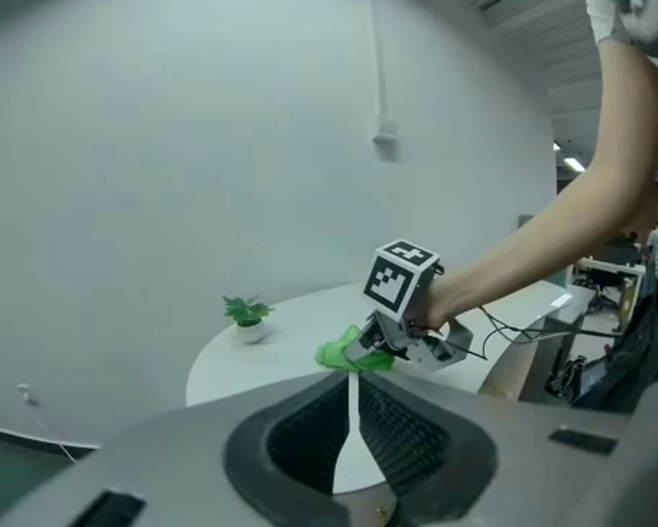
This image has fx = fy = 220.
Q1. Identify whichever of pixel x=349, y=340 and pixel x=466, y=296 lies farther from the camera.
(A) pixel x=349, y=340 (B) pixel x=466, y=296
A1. A

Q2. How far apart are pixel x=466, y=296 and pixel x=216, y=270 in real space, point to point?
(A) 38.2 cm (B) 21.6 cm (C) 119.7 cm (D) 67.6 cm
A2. D

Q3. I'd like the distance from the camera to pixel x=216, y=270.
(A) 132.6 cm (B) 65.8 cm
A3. B

